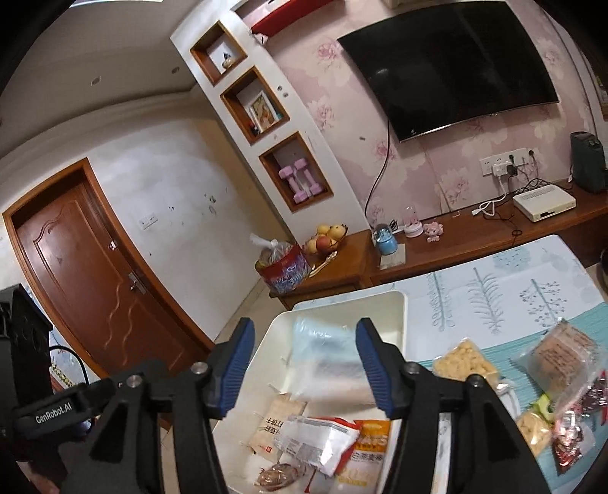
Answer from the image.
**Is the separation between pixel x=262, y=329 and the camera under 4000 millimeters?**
yep

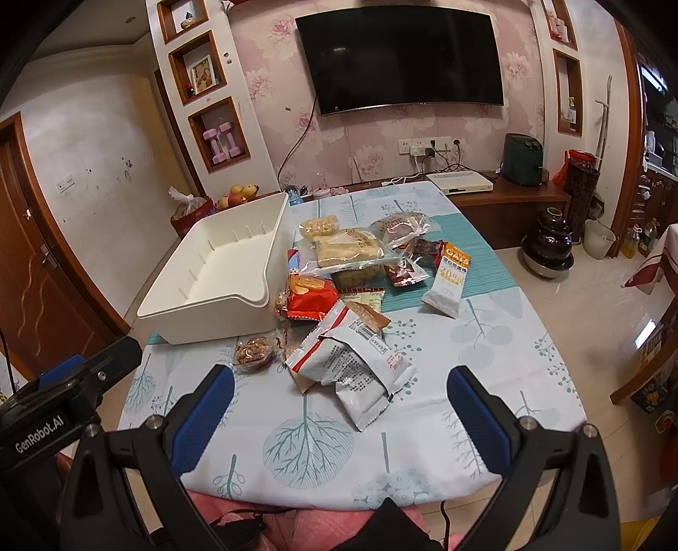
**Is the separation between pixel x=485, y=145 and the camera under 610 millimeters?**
nope

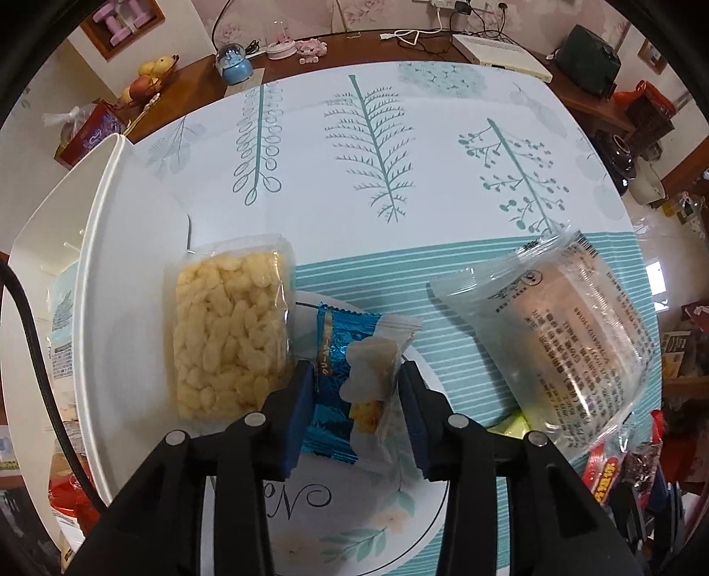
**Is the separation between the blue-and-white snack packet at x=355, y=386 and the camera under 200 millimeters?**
yep

